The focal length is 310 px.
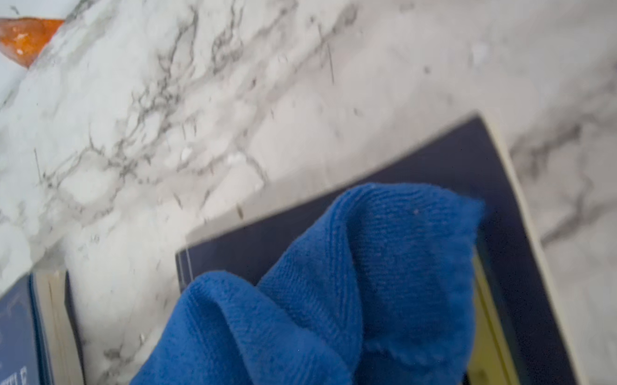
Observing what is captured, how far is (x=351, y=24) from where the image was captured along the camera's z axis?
12.2 cm

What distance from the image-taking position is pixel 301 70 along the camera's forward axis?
0.129 metres

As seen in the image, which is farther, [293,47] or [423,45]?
[293,47]

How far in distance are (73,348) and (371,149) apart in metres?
0.191

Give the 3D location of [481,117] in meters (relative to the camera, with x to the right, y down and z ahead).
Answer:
(0.052, -0.021, 0.097)

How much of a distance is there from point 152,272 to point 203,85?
0.089 meters

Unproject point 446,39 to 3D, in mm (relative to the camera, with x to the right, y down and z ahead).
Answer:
(45, -46, 106)

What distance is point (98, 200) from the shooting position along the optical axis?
17.9cm

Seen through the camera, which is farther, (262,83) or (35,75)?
(35,75)

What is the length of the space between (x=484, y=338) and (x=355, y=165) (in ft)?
0.209

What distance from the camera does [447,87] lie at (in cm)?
10.4

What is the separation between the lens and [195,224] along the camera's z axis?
0.473ft

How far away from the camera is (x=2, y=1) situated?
22.9cm

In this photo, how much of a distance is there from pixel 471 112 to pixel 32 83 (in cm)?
28.0

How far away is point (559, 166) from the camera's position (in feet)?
0.289

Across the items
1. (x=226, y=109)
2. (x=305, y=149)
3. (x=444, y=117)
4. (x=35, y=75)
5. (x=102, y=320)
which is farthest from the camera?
(x=35, y=75)

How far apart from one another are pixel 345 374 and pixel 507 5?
0.359 ft

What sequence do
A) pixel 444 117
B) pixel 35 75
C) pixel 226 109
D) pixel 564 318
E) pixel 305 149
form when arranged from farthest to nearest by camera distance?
pixel 35 75 > pixel 226 109 > pixel 305 149 > pixel 444 117 > pixel 564 318

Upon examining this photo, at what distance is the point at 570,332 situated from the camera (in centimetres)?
8.0

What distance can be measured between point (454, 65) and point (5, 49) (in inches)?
12.97

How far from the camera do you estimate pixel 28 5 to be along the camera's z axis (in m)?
0.237

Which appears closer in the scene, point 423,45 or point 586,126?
point 586,126

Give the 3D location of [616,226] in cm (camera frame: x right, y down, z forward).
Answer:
(8.0, 0.9, 8.1)
